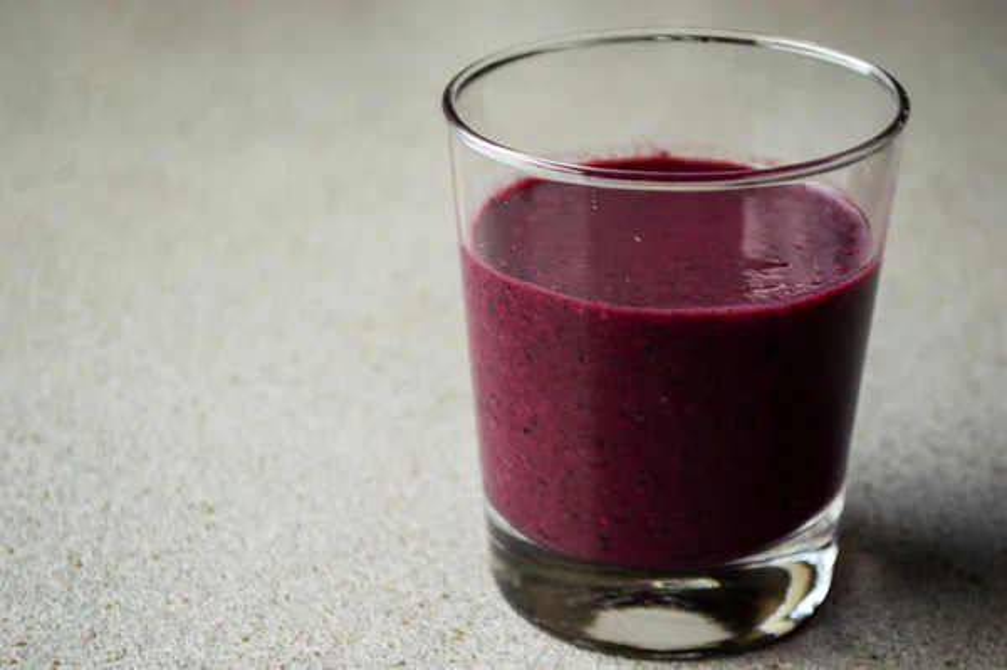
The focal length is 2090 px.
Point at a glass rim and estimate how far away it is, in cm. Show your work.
Position in the image: (673, 178)
Endpoints: (442, 108), (908, 115)
Size in the image = sqrt((908 - 442)^2 + (115 - 108)^2) = 466 px
Physical size: about 8.3 cm
Distance = focal length * physical size / size in the image = 2090 * 8.3 / 466 = 37.2 cm
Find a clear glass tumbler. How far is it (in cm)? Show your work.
Position in the image: (670, 323)
Endpoints: (655, 655), (680, 31)
Size in the image = sqrt((680 - 655)^2 + (655 - 31)^2) = 625 px
Physical size: about 11.7 cm
Distance = focal length * physical size / size in the image = 2090 * 11.7 / 625 = 39.1 cm
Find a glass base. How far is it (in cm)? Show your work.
Position in the image: (668, 593)
Endpoints: (504, 596), (826, 593)
Size in the image = sqrt((826 - 504)^2 + (596 - 593)^2) = 322 px
Physical size: about 6.2 cm
Distance = focal length * physical size / size in the image = 2090 * 6.2 / 322 = 40.2 cm
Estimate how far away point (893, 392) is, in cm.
50.0
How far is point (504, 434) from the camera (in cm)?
40.6
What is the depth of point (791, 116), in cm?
42.7
